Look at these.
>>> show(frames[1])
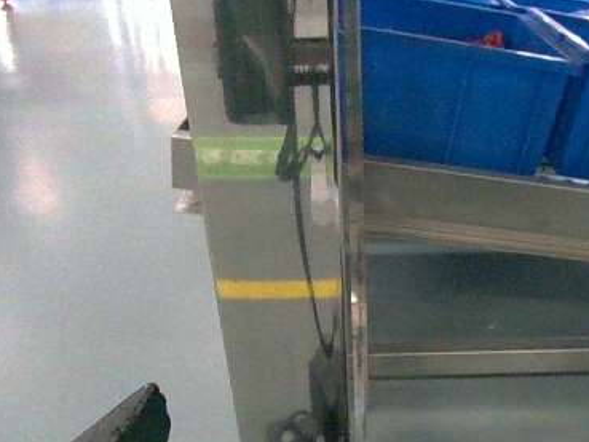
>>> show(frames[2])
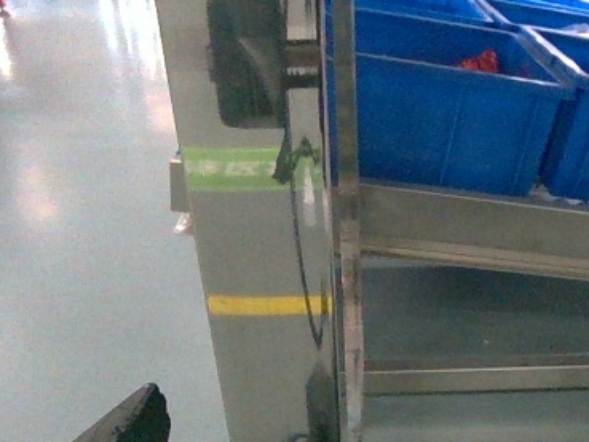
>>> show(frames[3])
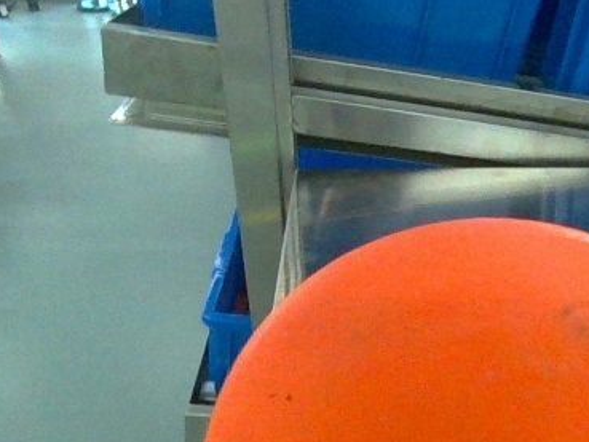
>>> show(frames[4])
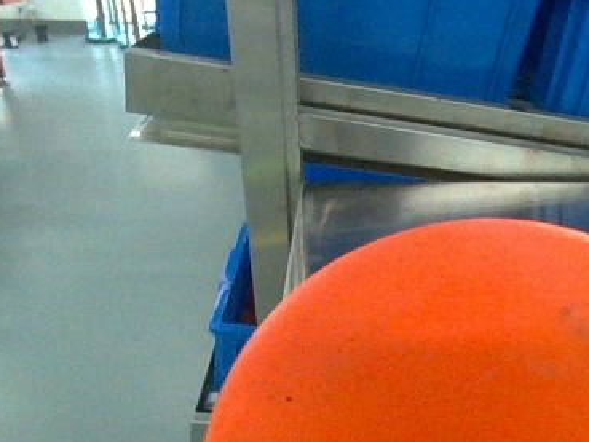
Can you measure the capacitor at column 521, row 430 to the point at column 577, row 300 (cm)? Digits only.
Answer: 1.7
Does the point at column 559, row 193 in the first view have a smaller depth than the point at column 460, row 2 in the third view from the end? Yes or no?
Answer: yes
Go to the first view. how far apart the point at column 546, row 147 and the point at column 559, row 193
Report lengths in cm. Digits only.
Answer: 10.6
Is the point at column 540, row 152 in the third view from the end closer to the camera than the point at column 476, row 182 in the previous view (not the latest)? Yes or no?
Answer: no
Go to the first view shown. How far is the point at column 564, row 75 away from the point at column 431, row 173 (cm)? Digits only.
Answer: 20.8
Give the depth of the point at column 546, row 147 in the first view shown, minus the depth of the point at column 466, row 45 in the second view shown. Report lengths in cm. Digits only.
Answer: -20.0
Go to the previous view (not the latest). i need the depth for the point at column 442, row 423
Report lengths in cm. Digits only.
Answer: 6.0
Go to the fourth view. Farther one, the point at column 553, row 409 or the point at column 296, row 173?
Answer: point at column 296, row 173
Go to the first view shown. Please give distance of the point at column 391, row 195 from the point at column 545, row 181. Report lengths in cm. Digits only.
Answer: 20.5
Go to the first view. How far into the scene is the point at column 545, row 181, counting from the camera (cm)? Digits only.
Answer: 81.5
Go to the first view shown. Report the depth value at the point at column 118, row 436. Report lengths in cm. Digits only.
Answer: 8.6
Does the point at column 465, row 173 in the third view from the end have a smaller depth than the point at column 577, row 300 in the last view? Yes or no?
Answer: no
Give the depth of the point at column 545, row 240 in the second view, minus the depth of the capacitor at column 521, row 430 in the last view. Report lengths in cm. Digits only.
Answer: 77.8
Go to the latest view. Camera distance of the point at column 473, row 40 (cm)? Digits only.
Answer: 78.5
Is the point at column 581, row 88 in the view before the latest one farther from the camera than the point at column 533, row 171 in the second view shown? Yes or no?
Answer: no
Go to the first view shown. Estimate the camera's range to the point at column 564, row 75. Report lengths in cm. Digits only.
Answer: 78.1
